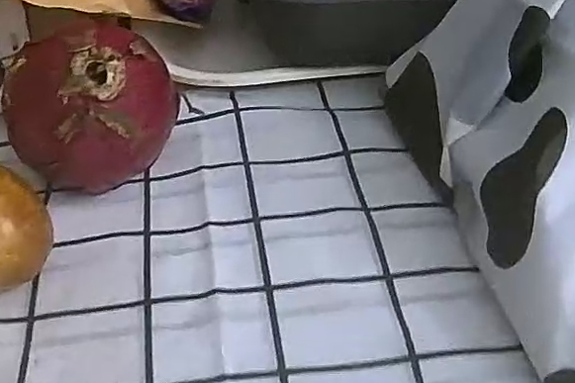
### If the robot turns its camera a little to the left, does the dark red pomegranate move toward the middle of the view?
yes

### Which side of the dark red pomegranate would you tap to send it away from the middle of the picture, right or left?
right

